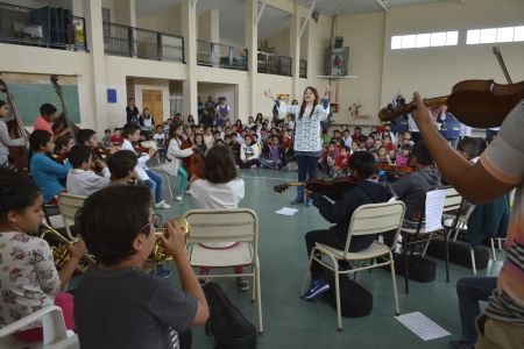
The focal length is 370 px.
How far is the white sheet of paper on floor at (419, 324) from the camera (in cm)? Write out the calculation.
Edge pixels: (394, 317), (450, 334)
True size ≈ 37.9 cm
Size in pixels = √((450 - 394)² + (334 - 317)²) = 59 px
Depth = focal length · true size / size in pixels = 370 · 37.9 / 59 = 237.7 cm
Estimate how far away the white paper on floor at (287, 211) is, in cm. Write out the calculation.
Edge pixels: (276, 210), (296, 213)
True size ≈ 25.8 cm
Size in pixels = √((296 - 276)² + (213 - 210)²) = 20 px
Depth = focal length · true size / size in pixels = 370 · 25.8 / 20 = 477.3 cm
